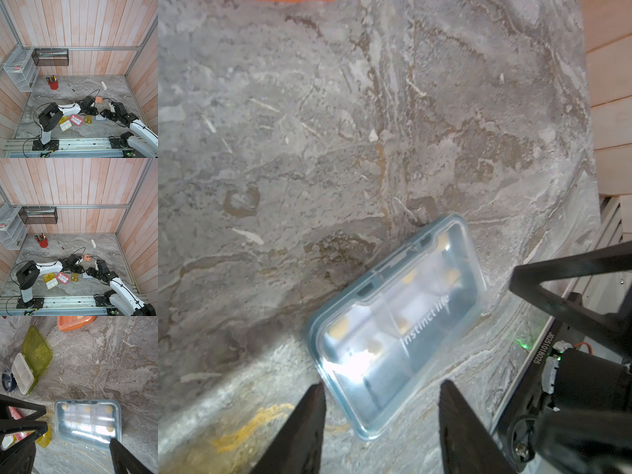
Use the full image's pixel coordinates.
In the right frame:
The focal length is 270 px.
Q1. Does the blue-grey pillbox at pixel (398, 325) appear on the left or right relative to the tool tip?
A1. right

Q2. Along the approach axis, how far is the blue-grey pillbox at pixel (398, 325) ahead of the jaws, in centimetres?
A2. 5.6

